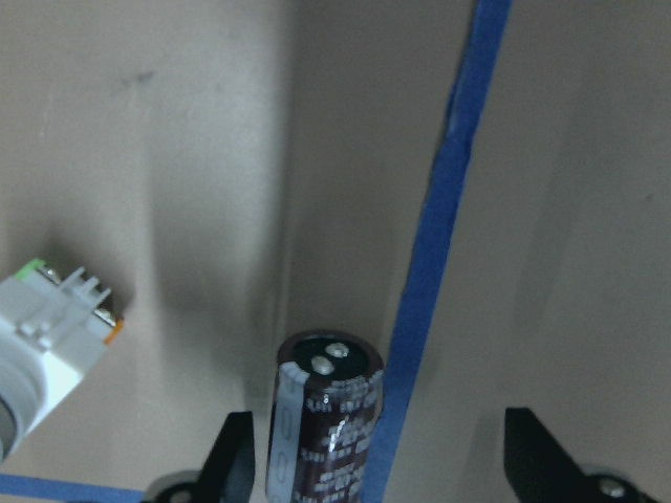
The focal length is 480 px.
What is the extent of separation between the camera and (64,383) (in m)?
0.121

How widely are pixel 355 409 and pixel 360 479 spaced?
30 millimetres

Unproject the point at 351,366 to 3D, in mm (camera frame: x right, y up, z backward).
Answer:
(3, -33, -137)

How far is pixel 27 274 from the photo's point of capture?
0.130 m

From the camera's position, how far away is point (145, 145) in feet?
0.441

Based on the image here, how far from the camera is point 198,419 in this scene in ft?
0.553

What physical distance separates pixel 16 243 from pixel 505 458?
0.158 metres

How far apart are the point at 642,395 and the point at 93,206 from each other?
18.9cm

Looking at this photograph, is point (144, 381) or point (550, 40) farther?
point (144, 381)

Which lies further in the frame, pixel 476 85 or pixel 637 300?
pixel 637 300

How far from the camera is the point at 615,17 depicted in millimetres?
124

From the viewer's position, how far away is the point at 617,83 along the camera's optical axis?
0.426ft

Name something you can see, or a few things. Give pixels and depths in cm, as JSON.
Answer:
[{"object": "capacitor", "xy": [324, 419], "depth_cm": 13.0}]

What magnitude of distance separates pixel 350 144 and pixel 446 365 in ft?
0.262

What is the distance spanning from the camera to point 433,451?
175mm

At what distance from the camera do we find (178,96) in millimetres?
130

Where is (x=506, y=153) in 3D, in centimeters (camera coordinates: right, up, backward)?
(4.7, 2.7, -13.6)
